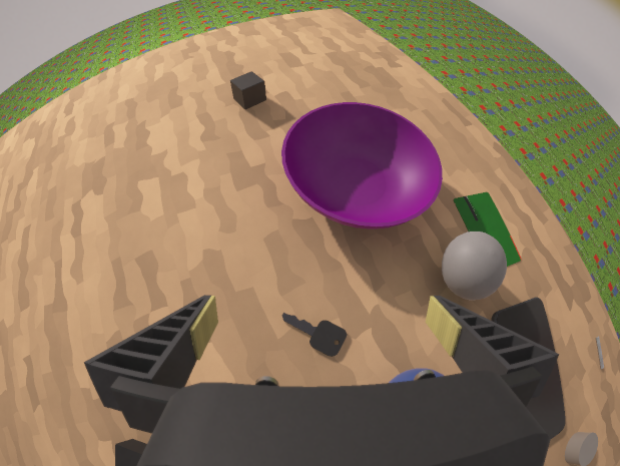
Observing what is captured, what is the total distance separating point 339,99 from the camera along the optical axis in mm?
337

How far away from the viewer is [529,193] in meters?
0.28

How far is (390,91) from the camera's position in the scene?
352 mm

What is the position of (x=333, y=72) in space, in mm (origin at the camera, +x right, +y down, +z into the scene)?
(33, -228, 367)

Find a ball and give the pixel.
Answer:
(474,266)

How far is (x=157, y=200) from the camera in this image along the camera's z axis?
26.3 cm

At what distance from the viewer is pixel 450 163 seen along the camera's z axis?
29.6 centimetres

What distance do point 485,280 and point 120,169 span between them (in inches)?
14.93

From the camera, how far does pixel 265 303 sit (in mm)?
223

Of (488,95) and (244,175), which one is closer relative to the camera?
(244,175)

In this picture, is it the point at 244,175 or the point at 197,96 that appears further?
the point at 197,96

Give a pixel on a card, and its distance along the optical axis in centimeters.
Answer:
(487, 220), 26.3 centimeters

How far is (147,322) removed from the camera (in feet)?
0.69

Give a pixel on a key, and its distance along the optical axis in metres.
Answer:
(320, 334), 0.210 metres

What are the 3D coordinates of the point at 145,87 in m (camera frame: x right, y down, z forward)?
(-0.253, -0.223, 0.355)

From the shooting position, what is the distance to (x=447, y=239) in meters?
0.25

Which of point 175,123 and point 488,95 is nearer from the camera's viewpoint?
point 175,123

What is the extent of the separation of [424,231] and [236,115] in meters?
0.25

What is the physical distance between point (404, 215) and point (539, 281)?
0.17m

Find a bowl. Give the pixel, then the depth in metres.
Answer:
(362, 165), 0.283 metres

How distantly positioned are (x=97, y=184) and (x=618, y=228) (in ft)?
9.21

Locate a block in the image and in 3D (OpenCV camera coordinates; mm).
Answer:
(248, 90), at (-71, -165, 303)
